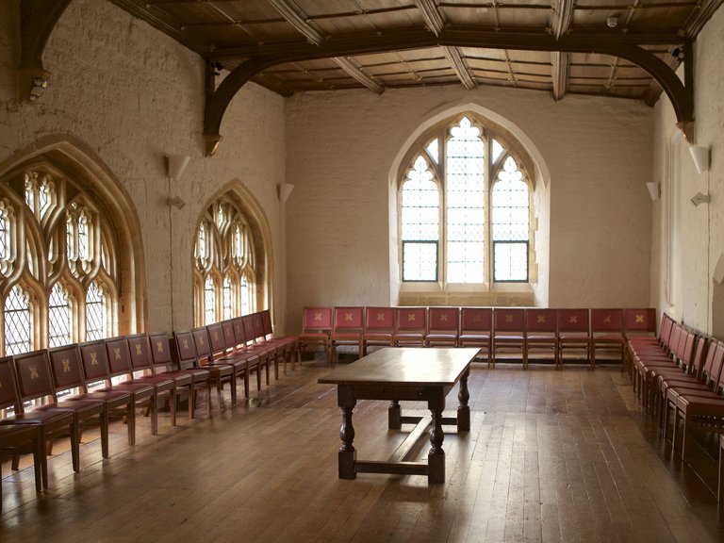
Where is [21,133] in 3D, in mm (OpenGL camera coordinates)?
(-2878, 1169, -6543)

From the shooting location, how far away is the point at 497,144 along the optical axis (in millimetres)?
13209

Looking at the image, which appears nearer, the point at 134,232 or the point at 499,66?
the point at 134,232

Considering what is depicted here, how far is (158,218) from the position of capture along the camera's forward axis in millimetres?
8784

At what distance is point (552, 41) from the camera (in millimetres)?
8835

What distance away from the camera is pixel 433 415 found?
5.76m

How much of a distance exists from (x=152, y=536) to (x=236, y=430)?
2850mm

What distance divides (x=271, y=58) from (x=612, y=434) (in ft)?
20.4

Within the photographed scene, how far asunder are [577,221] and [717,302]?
14.8 feet

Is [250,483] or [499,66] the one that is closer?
[250,483]

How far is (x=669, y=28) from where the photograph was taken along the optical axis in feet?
28.0

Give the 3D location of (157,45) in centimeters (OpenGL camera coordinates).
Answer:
(-232, 257, -872)

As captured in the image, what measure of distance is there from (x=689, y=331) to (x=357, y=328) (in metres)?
5.53

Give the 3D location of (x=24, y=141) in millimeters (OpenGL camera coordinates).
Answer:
(-2871, 1106, -6598)

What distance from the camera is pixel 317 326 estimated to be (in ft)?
40.2

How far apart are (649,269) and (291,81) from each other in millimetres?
6496

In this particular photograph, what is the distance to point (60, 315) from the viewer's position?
7.67 meters

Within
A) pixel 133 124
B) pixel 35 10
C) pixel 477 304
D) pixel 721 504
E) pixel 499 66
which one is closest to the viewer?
pixel 721 504

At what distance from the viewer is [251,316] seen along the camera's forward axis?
35.4ft

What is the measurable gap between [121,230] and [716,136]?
6.39 m

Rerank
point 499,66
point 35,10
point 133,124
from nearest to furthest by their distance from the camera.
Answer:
point 35,10 → point 133,124 → point 499,66

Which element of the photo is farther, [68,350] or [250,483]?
[68,350]

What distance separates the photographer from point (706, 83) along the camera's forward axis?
7.95 m
